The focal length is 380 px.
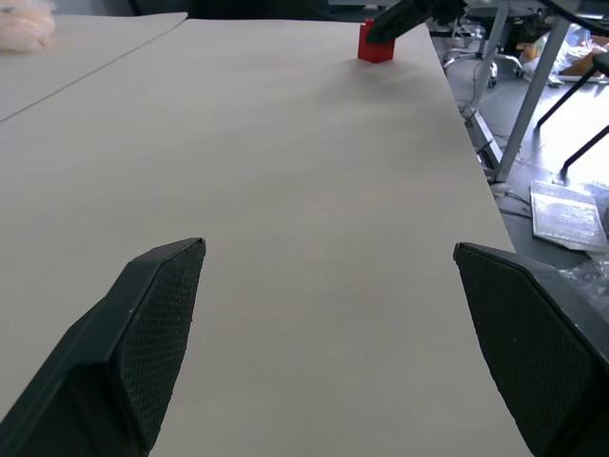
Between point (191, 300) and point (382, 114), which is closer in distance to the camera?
point (191, 300)

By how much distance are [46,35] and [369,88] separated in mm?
492

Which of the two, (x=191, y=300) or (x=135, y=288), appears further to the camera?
(x=191, y=300)

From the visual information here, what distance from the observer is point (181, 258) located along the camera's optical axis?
0.277 feet

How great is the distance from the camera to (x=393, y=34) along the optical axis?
0.41 meters

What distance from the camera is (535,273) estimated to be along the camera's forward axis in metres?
0.07

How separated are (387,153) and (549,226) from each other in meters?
1.18

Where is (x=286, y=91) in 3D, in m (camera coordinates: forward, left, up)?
(0.376, 0.018, 0.139)

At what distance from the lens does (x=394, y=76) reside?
40.7 centimetres

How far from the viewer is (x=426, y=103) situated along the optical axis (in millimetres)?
347

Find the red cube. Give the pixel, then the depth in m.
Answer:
(375, 43), 0.429 m

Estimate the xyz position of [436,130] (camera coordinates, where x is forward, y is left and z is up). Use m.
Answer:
(0.302, -0.106, 0.080)

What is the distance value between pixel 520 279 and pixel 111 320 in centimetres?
7.5

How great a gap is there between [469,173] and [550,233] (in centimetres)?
113.3

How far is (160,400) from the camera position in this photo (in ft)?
0.23

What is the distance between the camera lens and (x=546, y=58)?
1.11 metres

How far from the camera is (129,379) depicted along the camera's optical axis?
6.0 centimetres

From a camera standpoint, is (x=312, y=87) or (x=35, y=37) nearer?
(x=312, y=87)
